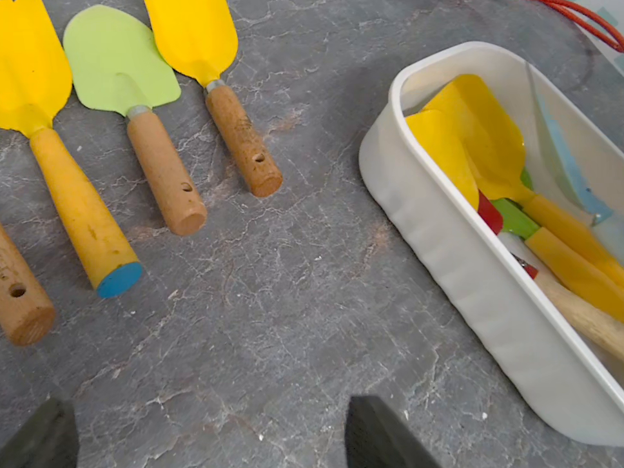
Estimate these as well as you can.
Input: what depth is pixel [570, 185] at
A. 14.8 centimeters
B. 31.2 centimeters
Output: B
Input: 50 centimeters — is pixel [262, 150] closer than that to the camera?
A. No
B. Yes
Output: B
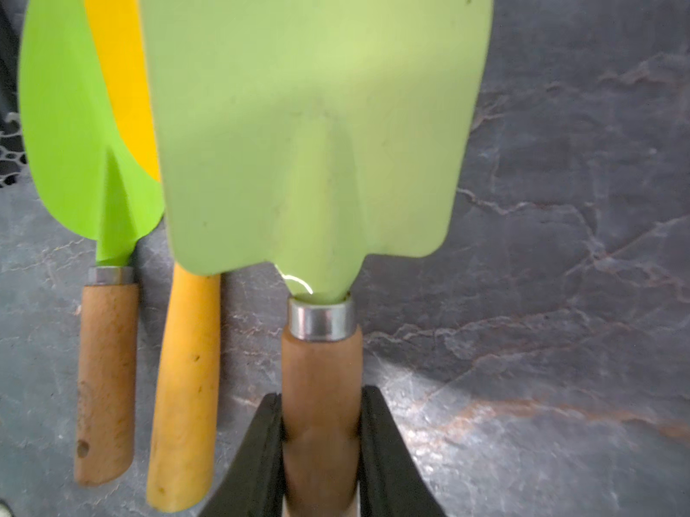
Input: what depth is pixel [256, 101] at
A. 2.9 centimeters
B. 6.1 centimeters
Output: B
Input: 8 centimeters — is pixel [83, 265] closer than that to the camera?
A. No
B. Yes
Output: A
